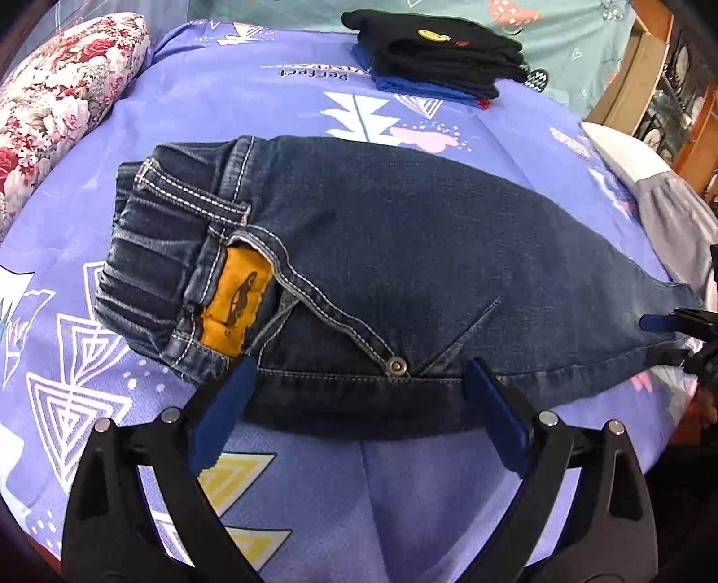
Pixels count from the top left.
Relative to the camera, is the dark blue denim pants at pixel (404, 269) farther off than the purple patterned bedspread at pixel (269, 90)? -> No
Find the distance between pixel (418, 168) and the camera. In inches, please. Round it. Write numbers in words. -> Six inches
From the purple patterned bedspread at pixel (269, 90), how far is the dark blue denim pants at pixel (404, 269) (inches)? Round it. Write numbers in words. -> Thirteen inches
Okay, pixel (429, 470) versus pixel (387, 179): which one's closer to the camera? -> Pixel (429, 470)
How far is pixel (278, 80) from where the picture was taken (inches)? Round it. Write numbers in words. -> Eleven inches
